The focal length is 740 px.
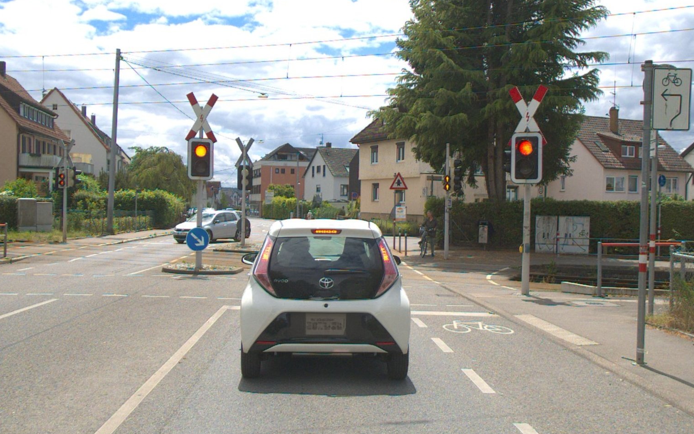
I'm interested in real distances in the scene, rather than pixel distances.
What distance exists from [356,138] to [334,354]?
5366cm

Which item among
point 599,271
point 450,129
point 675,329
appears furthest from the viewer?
point 450,129

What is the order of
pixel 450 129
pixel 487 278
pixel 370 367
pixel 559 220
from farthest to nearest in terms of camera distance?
pixel 559 220 > pixel 450 129 > pixel 487 278 > pixel 370 367

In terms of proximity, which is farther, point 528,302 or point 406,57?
point 406,57

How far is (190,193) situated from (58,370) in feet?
231

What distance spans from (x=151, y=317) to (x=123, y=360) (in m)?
3.19

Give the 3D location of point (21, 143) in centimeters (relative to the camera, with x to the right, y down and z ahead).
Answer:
(-2475, -532, 5562)

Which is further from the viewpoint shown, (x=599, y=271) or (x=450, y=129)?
(x=450, y=129)

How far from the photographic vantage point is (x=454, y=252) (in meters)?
29.5

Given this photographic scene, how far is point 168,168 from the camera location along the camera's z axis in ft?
248

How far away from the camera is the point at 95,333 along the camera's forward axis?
938 cm

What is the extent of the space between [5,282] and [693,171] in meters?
61.3

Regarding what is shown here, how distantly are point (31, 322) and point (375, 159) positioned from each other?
160ft

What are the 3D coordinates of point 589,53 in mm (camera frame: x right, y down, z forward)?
(9534, -6126, 29190)

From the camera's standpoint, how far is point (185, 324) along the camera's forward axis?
394 inches

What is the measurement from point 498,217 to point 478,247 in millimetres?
1391

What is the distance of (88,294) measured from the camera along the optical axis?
13.7 m

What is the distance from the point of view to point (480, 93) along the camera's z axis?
31.1m

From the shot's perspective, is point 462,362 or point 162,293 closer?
point 462,362

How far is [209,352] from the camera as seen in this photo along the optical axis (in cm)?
814

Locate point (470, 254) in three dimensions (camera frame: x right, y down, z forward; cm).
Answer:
(475, 137, 2853)

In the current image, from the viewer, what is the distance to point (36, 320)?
10298 mm

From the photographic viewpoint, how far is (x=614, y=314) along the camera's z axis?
39.3ft
